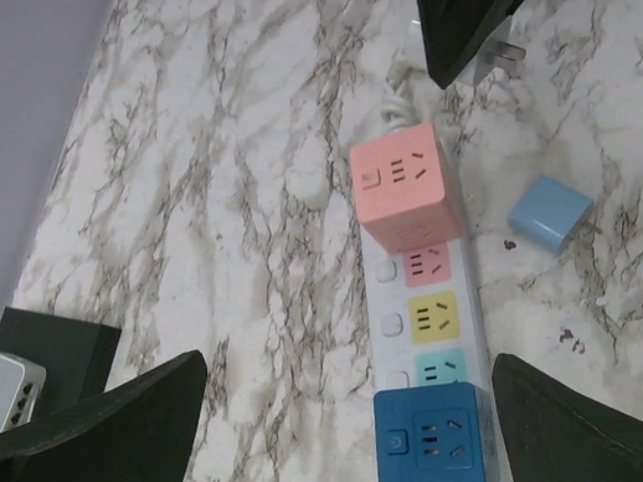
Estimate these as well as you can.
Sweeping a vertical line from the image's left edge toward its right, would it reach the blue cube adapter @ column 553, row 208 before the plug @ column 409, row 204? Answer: no
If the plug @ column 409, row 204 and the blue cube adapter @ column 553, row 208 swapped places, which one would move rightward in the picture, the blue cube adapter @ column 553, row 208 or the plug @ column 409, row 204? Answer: the plug
